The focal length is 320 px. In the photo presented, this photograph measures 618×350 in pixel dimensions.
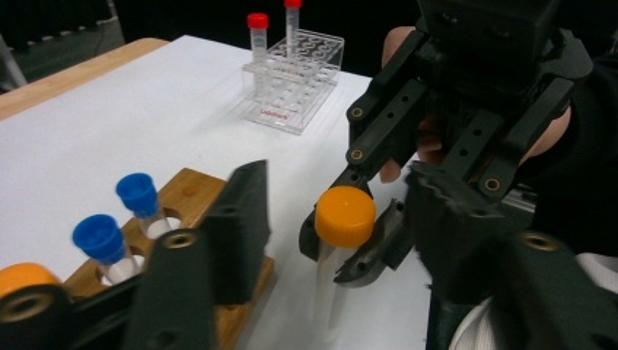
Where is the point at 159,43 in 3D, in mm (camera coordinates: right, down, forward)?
(-297, -263, 625)

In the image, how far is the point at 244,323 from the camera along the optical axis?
219 mm

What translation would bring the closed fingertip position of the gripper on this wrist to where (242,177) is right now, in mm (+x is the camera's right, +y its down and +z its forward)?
(-29, -7, -22)

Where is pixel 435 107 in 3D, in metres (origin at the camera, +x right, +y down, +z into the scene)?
(0.062, -0.034, 0.155)

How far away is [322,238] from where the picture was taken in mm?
115

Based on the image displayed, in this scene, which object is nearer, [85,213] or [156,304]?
[156,304]

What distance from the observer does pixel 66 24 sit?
6.560ft

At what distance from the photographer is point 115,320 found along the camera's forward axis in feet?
0.202

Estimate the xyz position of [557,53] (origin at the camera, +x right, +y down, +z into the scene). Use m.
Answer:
(0.099, -0.049, 0.125)

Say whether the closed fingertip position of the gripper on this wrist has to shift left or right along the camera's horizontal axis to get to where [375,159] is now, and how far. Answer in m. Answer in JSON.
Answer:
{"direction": "right", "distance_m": 0.021}

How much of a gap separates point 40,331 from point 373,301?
0.226m

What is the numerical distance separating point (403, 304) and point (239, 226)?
0.212 m

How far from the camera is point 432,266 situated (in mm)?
83

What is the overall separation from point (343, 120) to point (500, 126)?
0.312m

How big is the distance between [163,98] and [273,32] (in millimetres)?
701

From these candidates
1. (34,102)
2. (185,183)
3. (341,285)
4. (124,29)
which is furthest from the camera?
(124,29)

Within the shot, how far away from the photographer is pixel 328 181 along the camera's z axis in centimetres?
34.0

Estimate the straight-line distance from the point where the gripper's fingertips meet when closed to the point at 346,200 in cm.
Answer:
0.5

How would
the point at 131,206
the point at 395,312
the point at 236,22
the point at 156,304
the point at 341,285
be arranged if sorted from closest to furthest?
1. the point at 156,304
2. the point at 341,285
3. the point at 131,206
4. the point at 395,312
5. the point at 236,22

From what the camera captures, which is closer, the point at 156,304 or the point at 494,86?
the point at 156,304

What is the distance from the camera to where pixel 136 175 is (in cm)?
15.2

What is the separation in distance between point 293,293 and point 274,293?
0.015 metres

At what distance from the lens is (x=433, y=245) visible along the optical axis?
3.23 inches

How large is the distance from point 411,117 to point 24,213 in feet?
1.087

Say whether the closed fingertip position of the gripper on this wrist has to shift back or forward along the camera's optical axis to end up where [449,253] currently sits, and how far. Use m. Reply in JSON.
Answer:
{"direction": "back", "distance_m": 0.039}

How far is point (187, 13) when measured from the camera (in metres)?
1.169
